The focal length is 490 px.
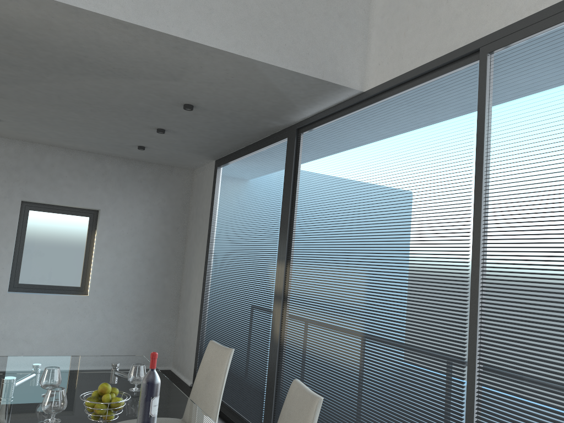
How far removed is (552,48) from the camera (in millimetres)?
2130

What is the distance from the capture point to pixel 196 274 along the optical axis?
6104mm

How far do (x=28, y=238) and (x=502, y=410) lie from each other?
566 centimetres

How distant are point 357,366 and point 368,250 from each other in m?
0.72

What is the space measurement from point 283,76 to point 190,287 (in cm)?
375

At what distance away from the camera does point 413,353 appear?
262 centimetres

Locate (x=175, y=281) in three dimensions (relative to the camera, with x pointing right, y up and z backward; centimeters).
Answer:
(-144, -94, -660)

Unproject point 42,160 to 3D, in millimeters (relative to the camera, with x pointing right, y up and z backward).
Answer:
(-2912, 620, -5944)

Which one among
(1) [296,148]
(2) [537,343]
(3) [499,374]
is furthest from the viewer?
(1) [296,148]

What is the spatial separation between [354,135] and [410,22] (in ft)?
2.65

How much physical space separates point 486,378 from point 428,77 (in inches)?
65.4

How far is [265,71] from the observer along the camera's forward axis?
3156 mm

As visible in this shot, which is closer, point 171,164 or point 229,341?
point 229,341

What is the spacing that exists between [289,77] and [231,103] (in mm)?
760

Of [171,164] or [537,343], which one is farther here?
[171,164]

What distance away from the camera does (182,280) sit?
6.59 m

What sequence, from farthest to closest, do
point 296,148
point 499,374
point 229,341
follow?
1. point 229,341
2. point 296,148
3. point 499,374

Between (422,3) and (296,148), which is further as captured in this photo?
(296,148)

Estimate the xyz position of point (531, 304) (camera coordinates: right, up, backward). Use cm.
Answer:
(105, -39, -206)

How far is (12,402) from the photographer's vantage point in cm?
224

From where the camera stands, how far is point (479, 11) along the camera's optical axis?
2.53m

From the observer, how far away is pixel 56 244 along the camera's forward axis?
6148 mm

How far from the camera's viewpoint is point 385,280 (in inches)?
116
